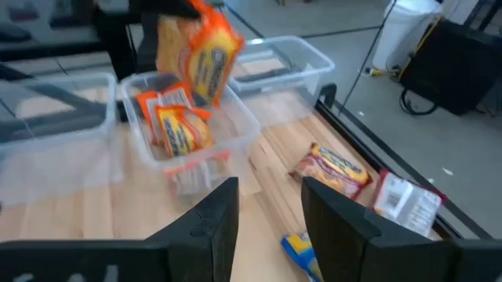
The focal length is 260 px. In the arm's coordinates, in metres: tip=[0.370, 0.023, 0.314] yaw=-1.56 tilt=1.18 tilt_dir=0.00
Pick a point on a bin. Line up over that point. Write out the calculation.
Bin: pixel (244, 124)
Going straight down, the gripper lands: below the picture
Error right in the picture ≈ -0.013 m
Error up in the picture ≈ 0.279 m
Picture right, in the arm's axes = (cos(yaw), sin(yaw)) = (cos(-1.56), sin(-1.56)) = (0.011, -1.000)
Picture up, in the arm's axes = (-sin(yaw), cos(yaw)) = (1.000, 0.011)
Move = error right · picture right + error up · picture up = -0.013 · (0.011, -1.000) + 0.279 · (1.000, 0.011) = (0.279, 0.016) m
Goal = tip + move = (0.370, 0.023) + (0.279, 0.016) = (0.649, 0.039) m
Distance to move = √(0.279² + 0.016²) = 0.279 m
Lined up to begin with (within 0.02 m)? 0.279 ≥ 0.02, so no
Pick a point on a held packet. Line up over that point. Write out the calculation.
Held packet: pixel (205, 57)
Going straight down, the gripper lands: below the picture
Error right in the picture ≈ -0.061 m
Error up in the picture ≈ 0.224 m
Picture right, in the arm's axes = (cos(yaw), sin(yaw)) = (cos(-1.56), sin(-1.56)) = (0.011, -1.000)
Picture up, in the arm's axes = (-sin(yaw), cos(yaw)) = (1.000, 0.011)
Move = error right · picture right + error up · picture up = -0.061 · (0.011, -1.000) + 0.224 · (1.000, 0.011) = (0.223, 0.063) m
Goal = tip + move = (0.370, 0.023) + (0.223, 0.063) = (0.593, 0.086) m
Distance to move = √(0.223² + 0.063²) = 0.232 m
Lined up to begin with (within 0.02 m)? 0.232 ≥ 0.02, so no
